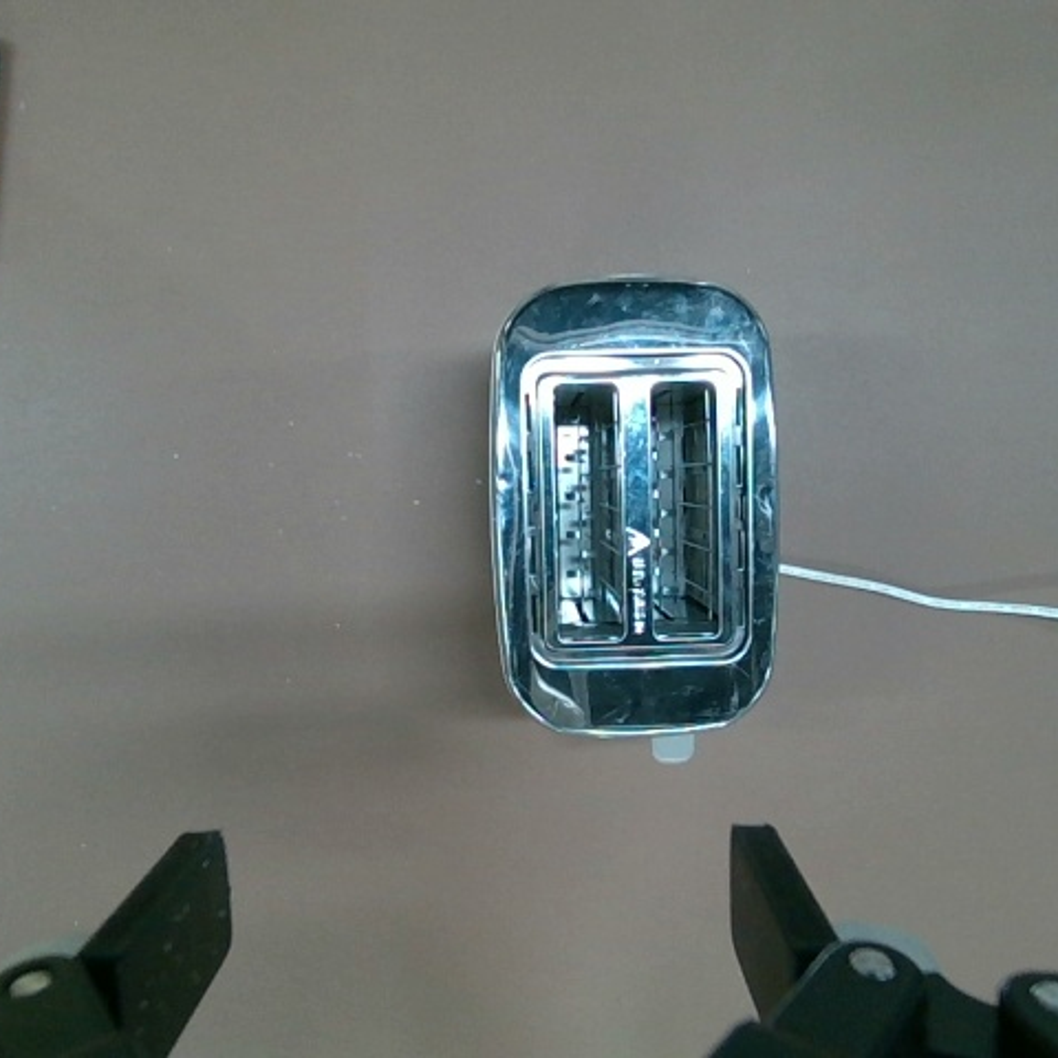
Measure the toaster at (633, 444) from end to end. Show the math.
Real size ≈ 24.5 cm
Opposite edges: (633, 278), (633, 735)
Apparent size = 735 - 278 = 457 px
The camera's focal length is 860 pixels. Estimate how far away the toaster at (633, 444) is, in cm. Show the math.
Distance from the camera = focal length · real size / apparent size = 860 · 24.5 / 457 = 46.1 cm
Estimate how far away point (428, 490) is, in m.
0.633
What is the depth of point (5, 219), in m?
0.617
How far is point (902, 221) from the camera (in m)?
0.625
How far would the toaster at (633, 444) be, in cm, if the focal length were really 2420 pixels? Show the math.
Distance from the camera = focal length · real size / apparent size = 2420 · 24.5 / 457 = 129.7 cm
